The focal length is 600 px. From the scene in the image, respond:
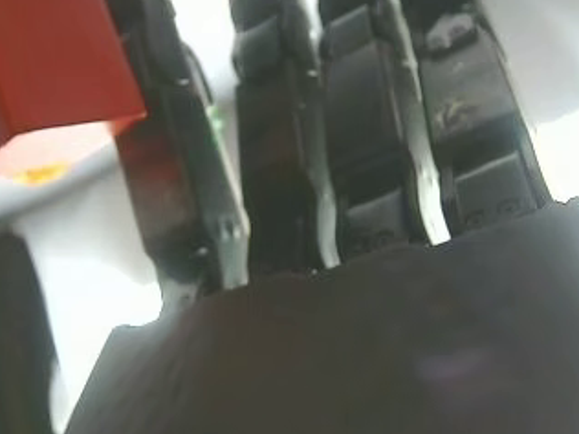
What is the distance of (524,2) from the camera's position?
350 mm

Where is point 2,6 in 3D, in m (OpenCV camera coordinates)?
(-0.049, -0.036, 0.099)

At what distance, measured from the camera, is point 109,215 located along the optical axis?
0.540 metres

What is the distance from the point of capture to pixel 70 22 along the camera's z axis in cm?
10.8

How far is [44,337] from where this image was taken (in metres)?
0.594

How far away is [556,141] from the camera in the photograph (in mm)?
358

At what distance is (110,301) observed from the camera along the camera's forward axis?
54.7 centimetres

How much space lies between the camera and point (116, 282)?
0.543 metres

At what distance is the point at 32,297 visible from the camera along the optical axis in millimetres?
608

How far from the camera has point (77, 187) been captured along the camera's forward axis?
21.79 inches
